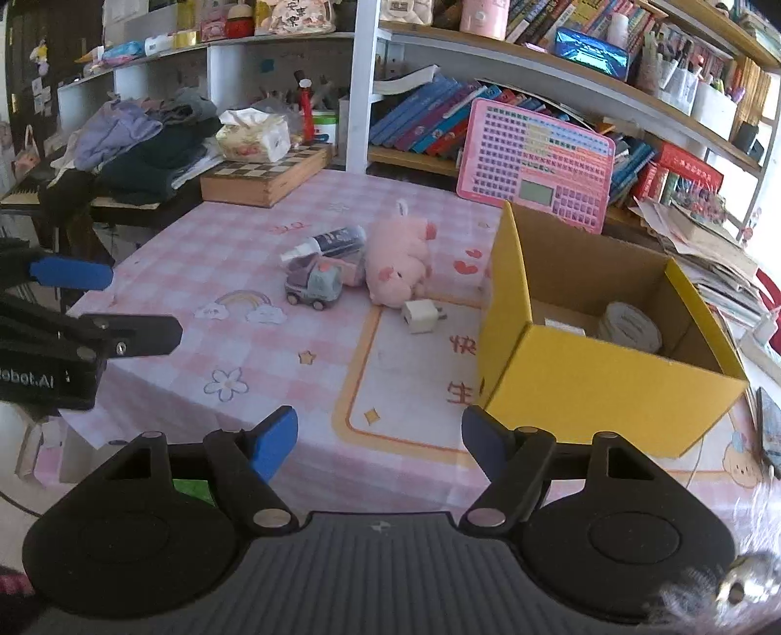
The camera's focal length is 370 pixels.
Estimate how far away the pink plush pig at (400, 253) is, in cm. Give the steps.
Actual size ≈ 6.9 cm
Edges: (366, 249), (430, 258)
Size in pixels = √((430 − 366)² + (258 − 249)²) = 65 px
Depth = focal length × actual size ÷ size in pixels = 370 × 6.9 ÷ 65 = 39.3 cm
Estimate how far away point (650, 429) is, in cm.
24.0
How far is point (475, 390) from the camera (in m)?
0.315
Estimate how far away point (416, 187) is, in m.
0.677
